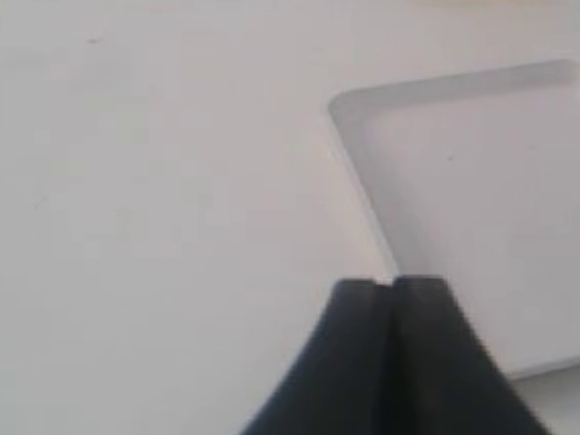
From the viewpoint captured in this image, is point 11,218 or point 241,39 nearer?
point 11,218

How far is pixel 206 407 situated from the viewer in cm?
40.9

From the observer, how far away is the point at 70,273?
48.2cm

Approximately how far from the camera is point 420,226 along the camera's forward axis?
496 mm

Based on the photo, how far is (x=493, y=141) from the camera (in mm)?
558

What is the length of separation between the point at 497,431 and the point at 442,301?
0.027 m

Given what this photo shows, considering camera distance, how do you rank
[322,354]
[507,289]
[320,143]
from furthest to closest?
[320,143]
[507,289]
[322,354]

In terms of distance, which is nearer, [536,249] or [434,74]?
[536,249]

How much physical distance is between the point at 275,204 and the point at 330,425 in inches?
17.08

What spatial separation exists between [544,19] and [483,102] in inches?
5.42

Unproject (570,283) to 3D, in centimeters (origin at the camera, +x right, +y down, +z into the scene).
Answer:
(12.7, 3.0, 45.5)

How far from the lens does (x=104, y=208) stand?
52.4 cm

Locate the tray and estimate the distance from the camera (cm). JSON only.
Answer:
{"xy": [530, 202], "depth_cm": 50.8}

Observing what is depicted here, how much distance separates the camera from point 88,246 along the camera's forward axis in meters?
0.499

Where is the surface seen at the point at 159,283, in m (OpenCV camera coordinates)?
(-0.059, 0.029, 0.472)

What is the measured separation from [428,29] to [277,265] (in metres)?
0.280

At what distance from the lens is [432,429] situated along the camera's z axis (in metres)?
0.085

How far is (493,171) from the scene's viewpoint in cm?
53.3
